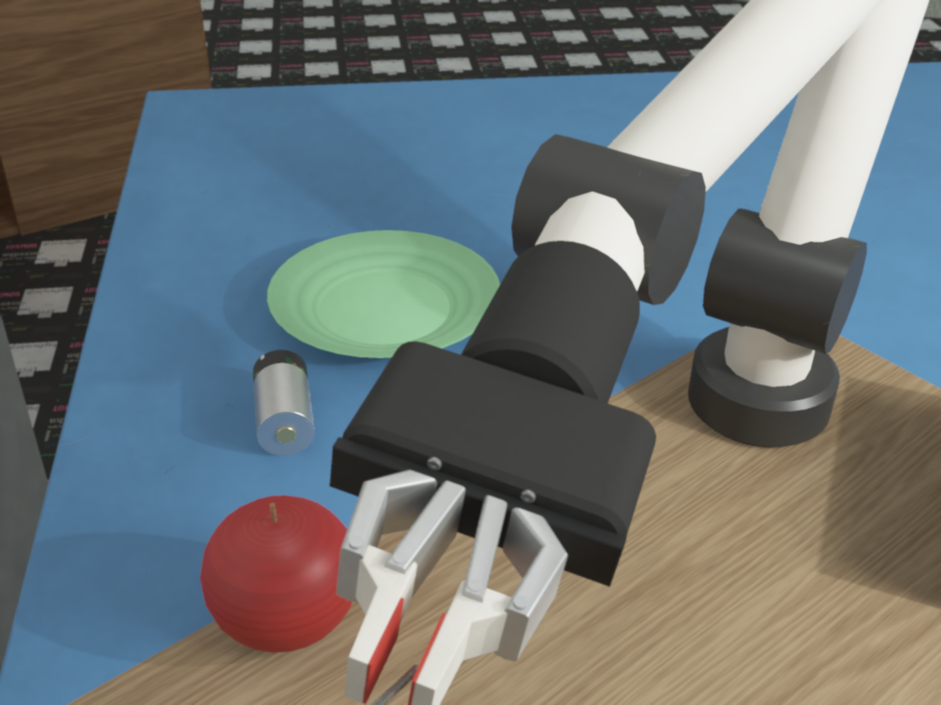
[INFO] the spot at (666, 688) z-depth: 52.6 cm
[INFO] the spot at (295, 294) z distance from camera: 77.0 cm
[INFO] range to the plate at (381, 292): 78.8 cm
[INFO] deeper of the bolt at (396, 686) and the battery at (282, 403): the battery
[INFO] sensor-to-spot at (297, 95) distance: 106.9 cm
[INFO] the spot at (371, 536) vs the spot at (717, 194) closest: the spot at (371, 536)
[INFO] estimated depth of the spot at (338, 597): 51.4 cm
